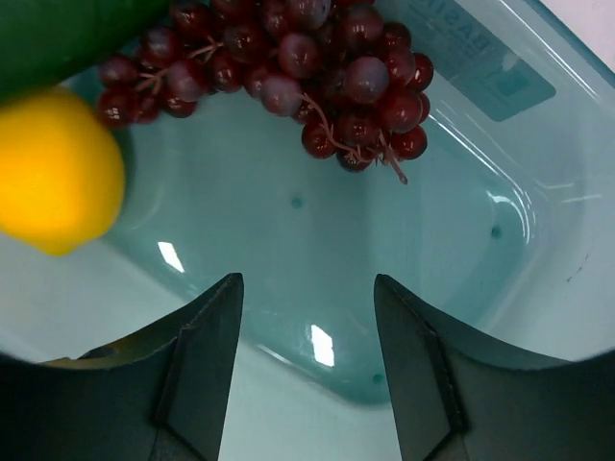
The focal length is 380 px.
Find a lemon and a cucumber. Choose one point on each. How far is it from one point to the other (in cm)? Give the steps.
Lemon: pixel (53, 173), depth ≈ 17.2 cm
Cucumber: pixel (58, 34), depth ≈ 15.7 cm
Difference in the image plane ≈ 5.8 cm
Depth difference = 17.2 − 15.7 = 1.5 cm
Total distance = √(difference in the image plane² + depth difference²) = √(5.8² + 1.5²) = 6.0 cm
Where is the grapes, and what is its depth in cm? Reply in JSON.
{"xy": [317, 67], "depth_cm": 16.9}
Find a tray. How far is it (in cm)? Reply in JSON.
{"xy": [500, 202], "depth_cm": 24.6}
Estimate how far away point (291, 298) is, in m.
0.248
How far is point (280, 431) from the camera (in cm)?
26.2
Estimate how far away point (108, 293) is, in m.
0.240
